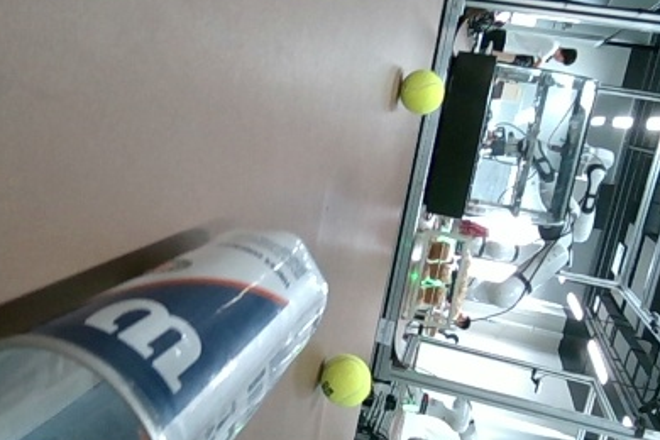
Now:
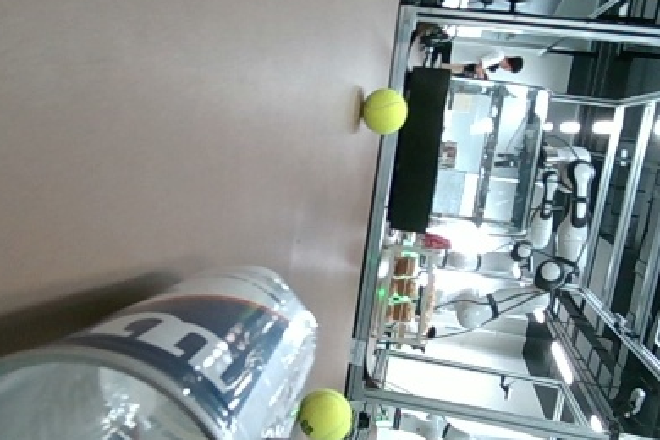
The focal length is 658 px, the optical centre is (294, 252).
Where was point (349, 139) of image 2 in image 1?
[385, 117]
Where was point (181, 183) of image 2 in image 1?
[216, 139]
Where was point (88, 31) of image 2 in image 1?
out of view
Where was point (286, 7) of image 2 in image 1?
out of view
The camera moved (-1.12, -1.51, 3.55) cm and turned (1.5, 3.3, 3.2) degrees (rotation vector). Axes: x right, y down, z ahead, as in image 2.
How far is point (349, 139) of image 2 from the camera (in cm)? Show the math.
Match in image 1: (385, 117)
Lens distortion: small
Without the rotation = (385, 117) rotated by (-1.5, -3.3, -3.2) degrees = (339, 132)
Parallax in x = 339 - 349 = -10 px
Pixels from centre = 339 - 294 = 45 px
Depth = (focal length × move right - pixels from centre × move ahead) / parallax = (658 × (-1.12) - 45 × 3.55) / (-10) = (-736.96 - 159.75) / (-10) = -896.71 / (-10) = 89.7 cm
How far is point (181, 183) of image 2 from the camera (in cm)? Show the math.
Match in image 1: (216, 139)
Lens distortion: small
Without the rotation = (216, 139) rotated by (-1.5, -3.3, -3.2) degrees = (172, 161)
Parallax in y = 161 - 183 = -22 px
Pixels from centre = 161 - 252 = -91 px
Depth = (focal length × move down - pixels from centre × move ahead) / parallax = (658 × (-1.51) - (-91) × 3.55) / (-22) = (-993.58 - (-323.05)) / (-22) = -670.53 / (-22) = 30.5 cm
